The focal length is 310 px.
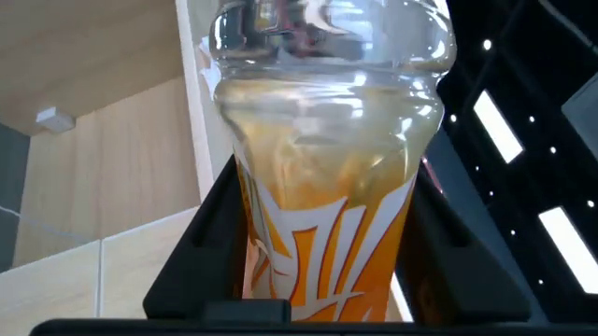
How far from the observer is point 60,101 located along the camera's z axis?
3.489 ft

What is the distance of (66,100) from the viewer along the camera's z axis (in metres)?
1.067

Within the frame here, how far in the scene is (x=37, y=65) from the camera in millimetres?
939

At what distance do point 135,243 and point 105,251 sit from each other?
1.69 inches

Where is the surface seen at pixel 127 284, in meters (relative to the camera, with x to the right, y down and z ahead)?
(-0.177, 0.122, 0.323)

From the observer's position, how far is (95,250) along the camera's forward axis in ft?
1.160

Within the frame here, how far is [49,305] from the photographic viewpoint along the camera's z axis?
13.61 inches

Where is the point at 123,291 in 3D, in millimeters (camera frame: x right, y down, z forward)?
(-180, 129, 321)

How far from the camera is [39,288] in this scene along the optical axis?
359 millimetres

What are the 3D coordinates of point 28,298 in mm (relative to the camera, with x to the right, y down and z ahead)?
(-312, 152, 359)

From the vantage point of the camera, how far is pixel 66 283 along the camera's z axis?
0.350 metres

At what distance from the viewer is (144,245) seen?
33.6cm

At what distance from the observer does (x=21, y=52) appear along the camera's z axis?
896mm
